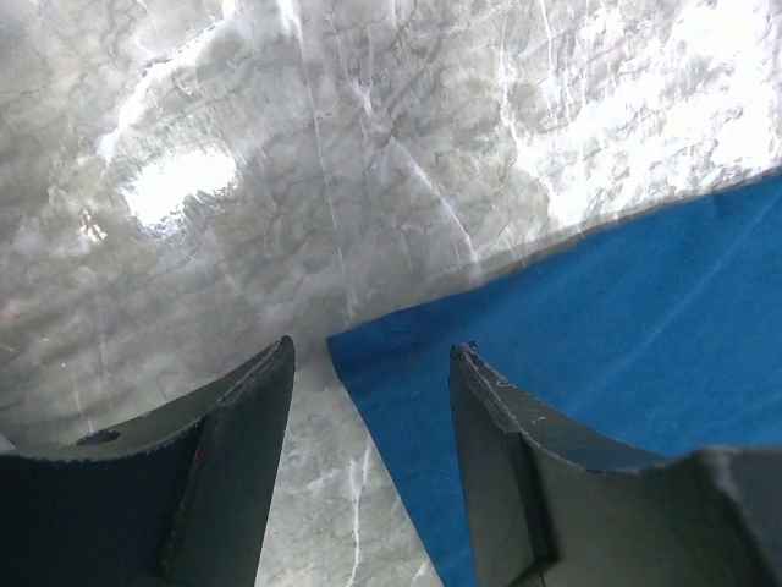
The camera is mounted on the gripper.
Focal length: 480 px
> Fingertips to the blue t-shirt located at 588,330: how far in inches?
3.6 inches.
